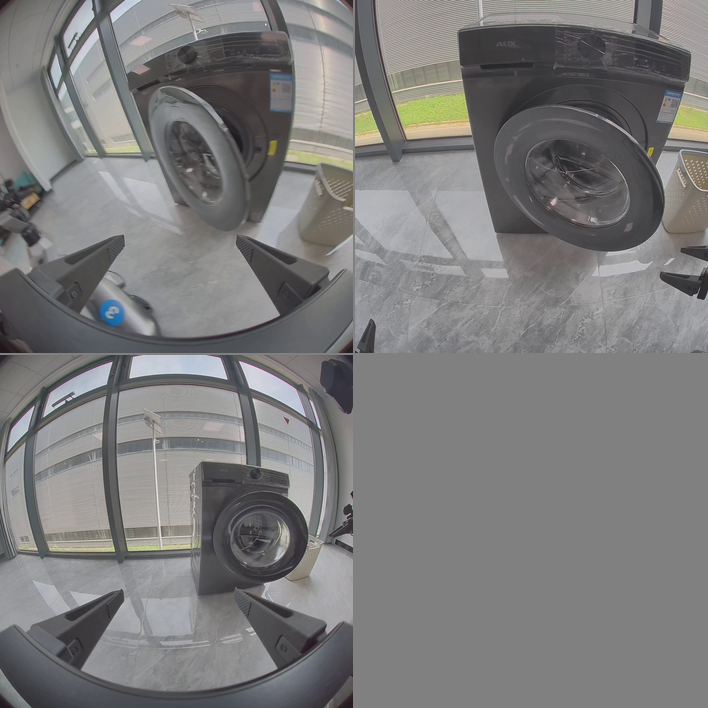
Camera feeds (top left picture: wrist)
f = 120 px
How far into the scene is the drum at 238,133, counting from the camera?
36.5 centimetres
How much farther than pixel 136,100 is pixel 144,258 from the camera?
14.9 centimetres
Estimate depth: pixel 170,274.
50.3 centimetres
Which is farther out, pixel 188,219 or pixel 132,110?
pixel 132,110
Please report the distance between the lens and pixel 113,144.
202.9 centimetres
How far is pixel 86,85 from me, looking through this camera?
136.2 centimetres
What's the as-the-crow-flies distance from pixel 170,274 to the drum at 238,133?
70.5 centimetres
